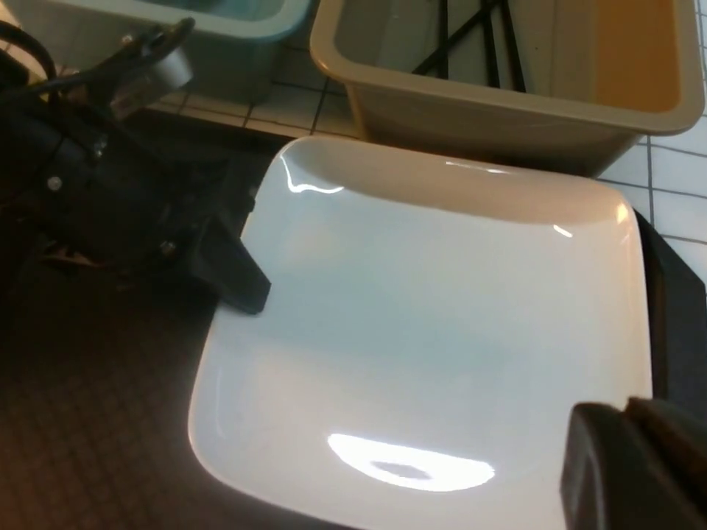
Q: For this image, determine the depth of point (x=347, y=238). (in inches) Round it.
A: 17 in
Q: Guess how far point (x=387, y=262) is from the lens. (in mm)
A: 411 mm
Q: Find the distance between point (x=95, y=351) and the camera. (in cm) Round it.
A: 37 cm
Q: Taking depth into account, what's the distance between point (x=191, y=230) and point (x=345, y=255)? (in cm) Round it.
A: 12 cm
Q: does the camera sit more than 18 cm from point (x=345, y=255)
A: yes
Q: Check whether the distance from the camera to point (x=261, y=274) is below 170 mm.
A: no
